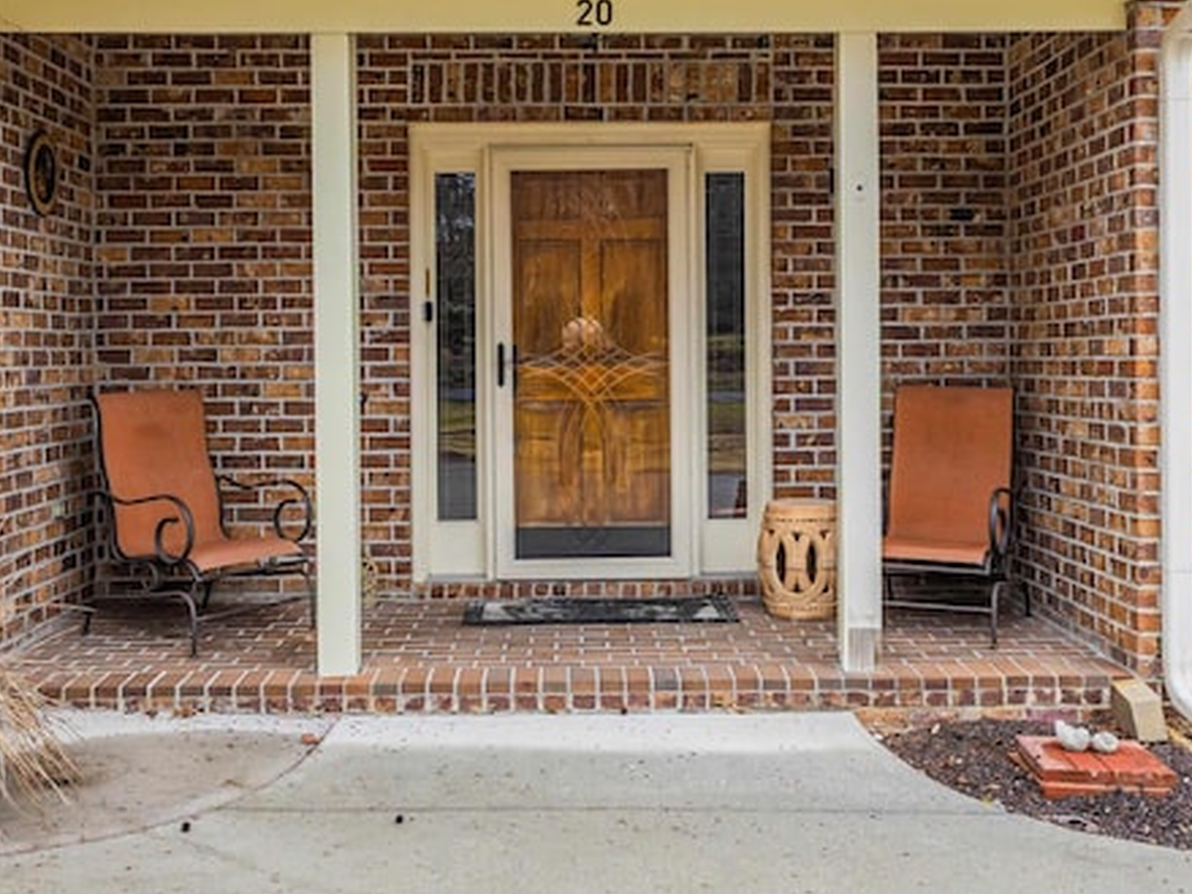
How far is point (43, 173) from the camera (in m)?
4.621
